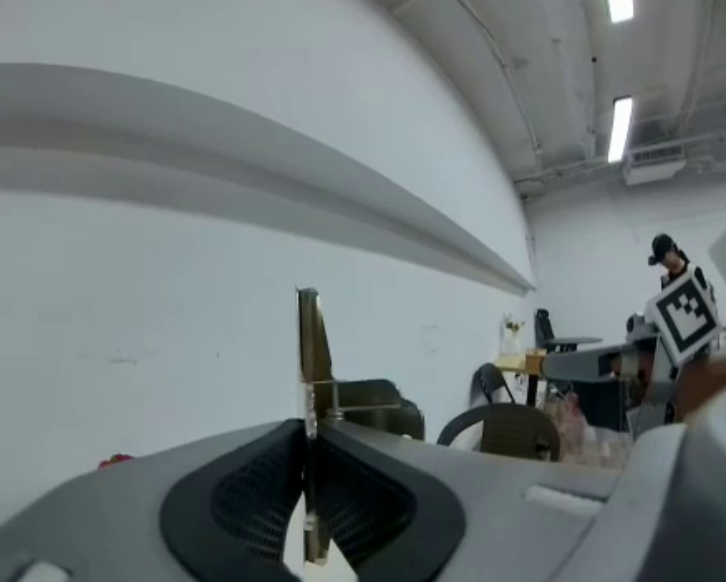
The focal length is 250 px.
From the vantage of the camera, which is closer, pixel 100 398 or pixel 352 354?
pixel 100 398

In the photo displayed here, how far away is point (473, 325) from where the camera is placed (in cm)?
156.4

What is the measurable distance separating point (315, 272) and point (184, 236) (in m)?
0.333

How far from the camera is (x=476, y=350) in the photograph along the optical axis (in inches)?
62.56

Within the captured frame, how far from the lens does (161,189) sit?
36.4 cm

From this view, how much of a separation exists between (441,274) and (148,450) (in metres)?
1.281

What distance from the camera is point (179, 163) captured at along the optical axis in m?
0.392

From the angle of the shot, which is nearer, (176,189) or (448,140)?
(176,189)

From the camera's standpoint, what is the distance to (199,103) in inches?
12.16

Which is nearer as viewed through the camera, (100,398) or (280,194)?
(100,398)

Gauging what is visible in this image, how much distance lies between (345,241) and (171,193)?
1.591ft

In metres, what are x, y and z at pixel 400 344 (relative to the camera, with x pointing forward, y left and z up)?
(0.910, -0.138, -0.191)

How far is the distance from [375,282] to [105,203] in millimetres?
744

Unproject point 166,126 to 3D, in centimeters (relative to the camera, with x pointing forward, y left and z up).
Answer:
(33.0, 35.3, 32.4)

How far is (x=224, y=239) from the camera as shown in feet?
1.510

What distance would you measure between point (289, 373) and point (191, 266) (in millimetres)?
325

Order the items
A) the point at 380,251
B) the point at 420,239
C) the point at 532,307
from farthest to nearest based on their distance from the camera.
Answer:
1. the point at 532,307
2. the point at 420,239
3. the point at 380,251

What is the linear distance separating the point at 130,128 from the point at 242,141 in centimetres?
23.3

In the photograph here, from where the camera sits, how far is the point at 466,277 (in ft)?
5.058

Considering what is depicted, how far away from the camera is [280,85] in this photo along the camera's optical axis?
42.0cm

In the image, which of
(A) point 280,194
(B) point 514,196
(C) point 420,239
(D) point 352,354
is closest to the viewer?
(A) point 280,194

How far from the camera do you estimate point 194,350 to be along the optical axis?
39.0cm

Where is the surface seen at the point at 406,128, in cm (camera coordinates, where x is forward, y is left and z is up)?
(83.3, -17.9, 58.2)
